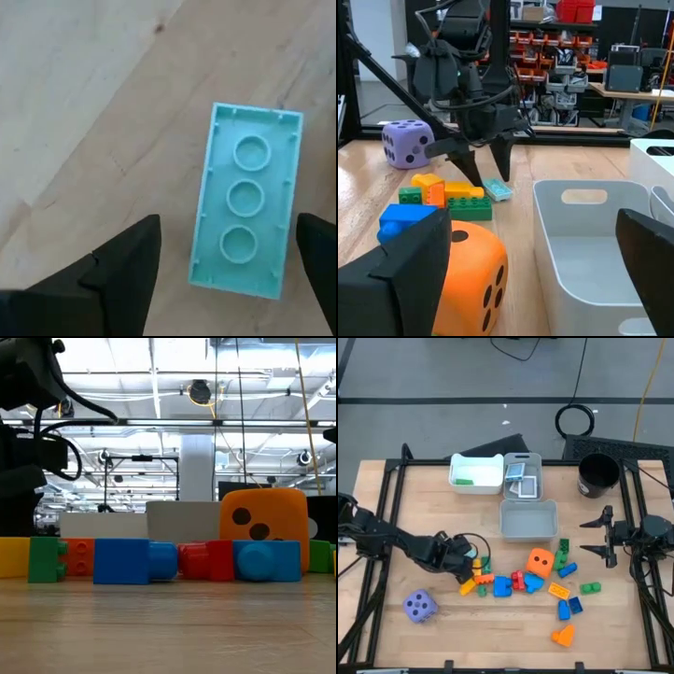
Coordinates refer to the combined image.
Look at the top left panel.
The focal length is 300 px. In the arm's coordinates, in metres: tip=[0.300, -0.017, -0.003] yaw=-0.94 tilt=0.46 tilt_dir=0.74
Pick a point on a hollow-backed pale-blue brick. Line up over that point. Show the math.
Hollow-backed pale-blue brick: at (245, 201)
Where the gripper would land: (226, 223)
Offset right in the picture: about 0.007 m
Offset up in the picture: about 0.008 m
Picture right, in the arm's axes = (cos(yaw), sin(yaw)) = (cos(-0.94), sin(-0.94)) = (0.590, -0.808)
Picture up, in the arm's axes = (-sin(yaw), cos(yaw)) = (0.808, 0.590)
Move = offset right * picture right + offset up * picture up = 0.007 * (0.590, -0.808) + 0.008 * (0.808, 0.590) = (0.011, -0.001) m
Goal = tip + move = (0.300, -0.017) + (0.011, -0.001) = (0.311, -0.018) m
Length of the move = sqrt(0.011^2 + (-0.001)^2) = 0.011 m
Lined up already (within 0.02 m)? 0.011 < 0.02, so yes
